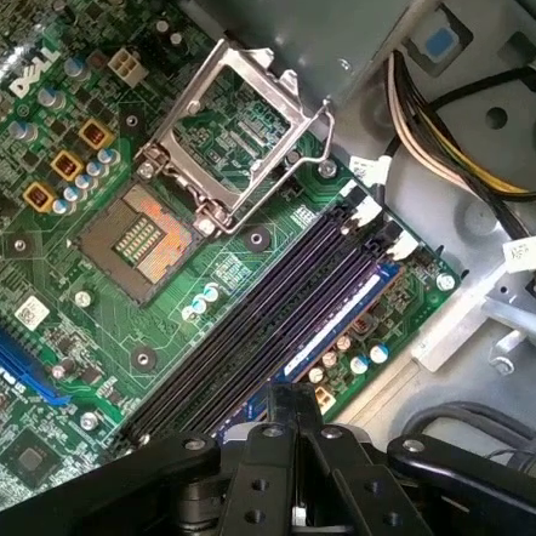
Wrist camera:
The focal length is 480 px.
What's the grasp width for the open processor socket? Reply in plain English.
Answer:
A grasp on the open processor socket requires a jaw opening of about 1.6 inches.
